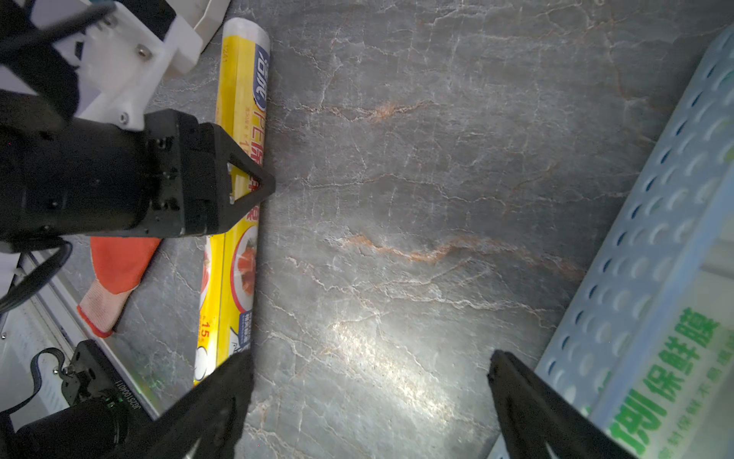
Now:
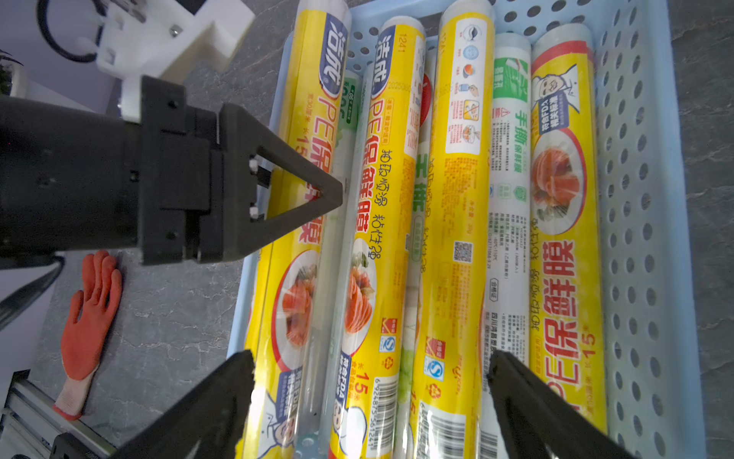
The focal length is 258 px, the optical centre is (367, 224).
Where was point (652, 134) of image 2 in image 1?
out of view
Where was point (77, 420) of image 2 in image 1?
[107, 338]
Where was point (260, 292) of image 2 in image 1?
moved
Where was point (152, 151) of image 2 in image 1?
moved
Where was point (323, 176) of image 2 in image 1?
moved
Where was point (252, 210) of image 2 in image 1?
moved
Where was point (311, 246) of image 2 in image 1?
moved
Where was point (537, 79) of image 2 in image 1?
out of view
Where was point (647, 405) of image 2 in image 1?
out of view
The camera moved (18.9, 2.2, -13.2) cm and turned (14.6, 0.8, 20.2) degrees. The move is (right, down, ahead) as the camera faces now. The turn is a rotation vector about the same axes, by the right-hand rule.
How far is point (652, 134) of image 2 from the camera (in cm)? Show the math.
Same point in image 1: out of view, so can't triangulate
Estimated depth ≈ 12.6 cm
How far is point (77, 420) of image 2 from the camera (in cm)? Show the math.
Same point in image 1: (107, 338)
Lens distortion: small, but non-square pixels can throw off triangulation
Estimated depth ≈ 37.7 cm
